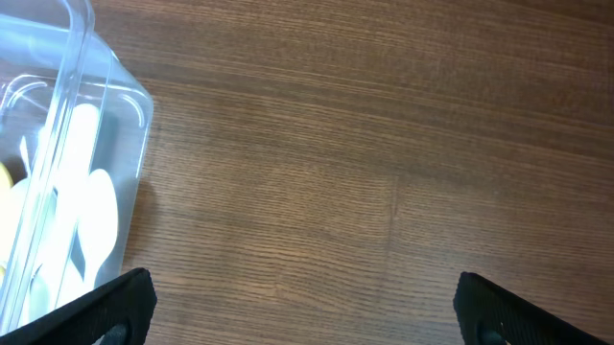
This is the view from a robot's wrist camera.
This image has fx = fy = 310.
**Question:** Give the lateral move that would center the gripper on the white utensil @ (99, 211). [centimetres] No need to be exact.
**Answer:** 13 centimeters left.

**Question:** In the picture from the camera on the wrist, what's the up/down difference between the container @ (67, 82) and the gripper's direction line, in centimetres? No need to be exact.
**Answer:** 5 centimeters up.

**Question:** left/right distance from the fingertips to the container
[centimetres] No need to be exact.
**Answer:** 10 centimeters left.

